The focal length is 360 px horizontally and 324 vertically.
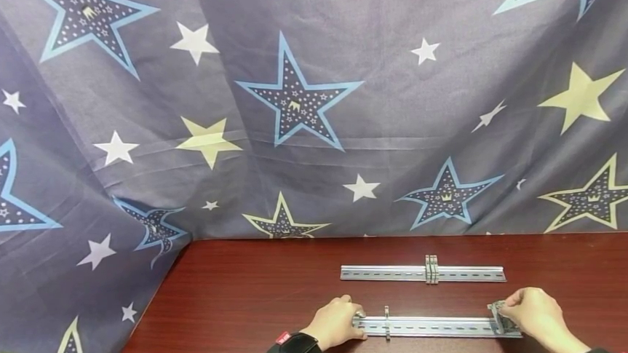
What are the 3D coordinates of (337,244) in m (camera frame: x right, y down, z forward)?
(0.051, 0.164, 0.759)

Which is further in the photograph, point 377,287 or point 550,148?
point 377,287

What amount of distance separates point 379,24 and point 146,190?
506 mm

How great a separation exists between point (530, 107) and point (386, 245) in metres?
0.385

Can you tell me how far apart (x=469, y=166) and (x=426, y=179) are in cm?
7.8

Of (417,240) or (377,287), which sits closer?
(377,287)

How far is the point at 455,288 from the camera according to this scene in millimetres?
614

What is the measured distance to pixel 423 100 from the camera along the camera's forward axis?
0.485m

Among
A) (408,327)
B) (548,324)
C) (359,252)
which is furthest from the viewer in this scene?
(359,252)

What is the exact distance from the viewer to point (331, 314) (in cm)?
50.7

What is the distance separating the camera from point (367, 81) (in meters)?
0.484

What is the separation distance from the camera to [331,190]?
0.631 m

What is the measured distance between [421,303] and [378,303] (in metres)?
0.074

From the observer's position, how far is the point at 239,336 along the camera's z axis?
0.602 m

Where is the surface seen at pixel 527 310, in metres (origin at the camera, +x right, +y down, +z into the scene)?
(0.275, 0.191, 0.434)

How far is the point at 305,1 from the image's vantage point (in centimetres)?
43.6

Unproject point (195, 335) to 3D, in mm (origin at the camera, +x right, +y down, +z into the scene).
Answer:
(-207, 312, 622)

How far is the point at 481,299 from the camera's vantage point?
583mm

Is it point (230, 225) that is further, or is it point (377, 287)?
point (230, 225)

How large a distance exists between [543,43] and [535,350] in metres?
0.475

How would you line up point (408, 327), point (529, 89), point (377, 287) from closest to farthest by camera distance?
point (529, 89) < point (408, 327) < point (377, 287)

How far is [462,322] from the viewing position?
55.5cm

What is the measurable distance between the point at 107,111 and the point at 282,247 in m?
0.430
